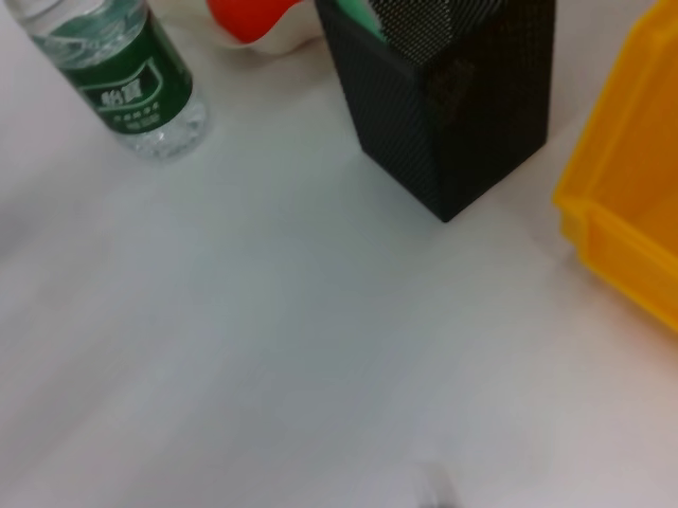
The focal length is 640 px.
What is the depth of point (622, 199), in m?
0.271
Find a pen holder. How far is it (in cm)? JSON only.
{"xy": [456, 105], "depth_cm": 26.1}
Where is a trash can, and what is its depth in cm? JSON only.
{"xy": [630, 233], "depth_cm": 23.6}
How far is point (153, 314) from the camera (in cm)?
34.0
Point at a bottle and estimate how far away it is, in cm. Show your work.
Pixel: (122, 80)
Edge pixels: (78, 91), (158, 22)
Apparent size = √((158 - 78)² + (91 - 22)²) = 106 px
Physical size ≈ 5.5 cm
Depth = focal length · physical size / apparent size = 640 · 5.5 / 106 = 33.2 cm
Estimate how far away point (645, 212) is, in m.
0.297
